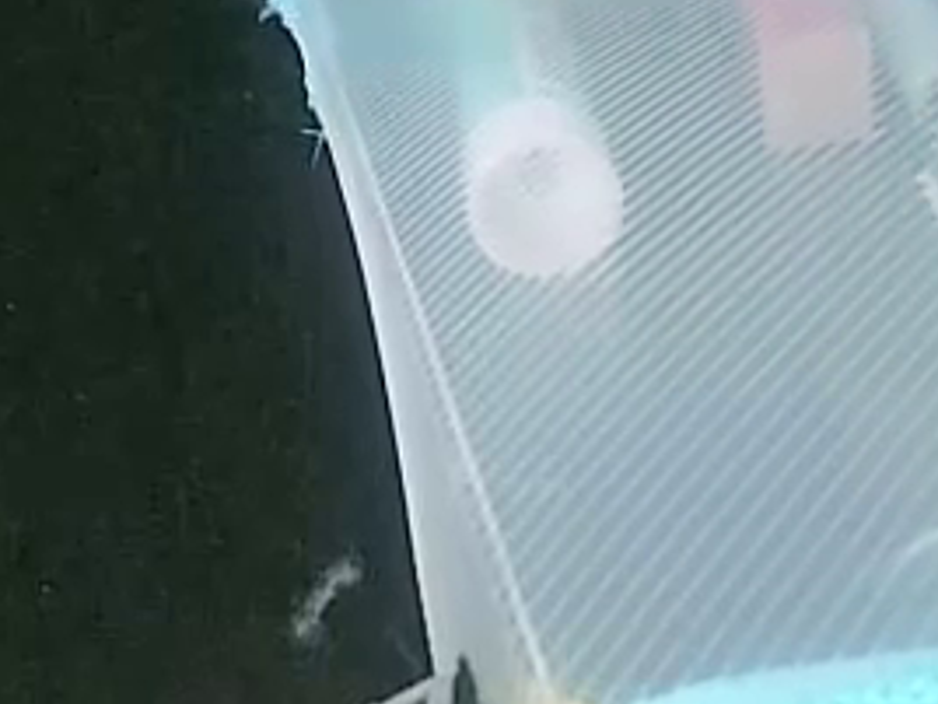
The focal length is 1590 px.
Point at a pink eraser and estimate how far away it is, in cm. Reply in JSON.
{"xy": [796, 19], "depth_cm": 25.7}
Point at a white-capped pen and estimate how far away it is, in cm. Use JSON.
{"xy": [533, 162], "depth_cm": 23.1}
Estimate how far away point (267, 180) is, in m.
0.281
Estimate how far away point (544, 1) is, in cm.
26.2
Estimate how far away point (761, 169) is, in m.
0.229
